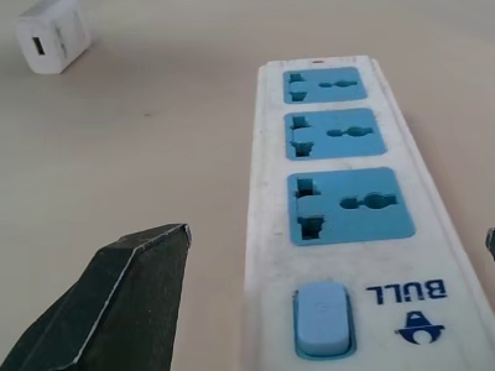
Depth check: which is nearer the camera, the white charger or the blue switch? The blue switch is in front.
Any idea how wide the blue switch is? That'd be about 1.2 cm.
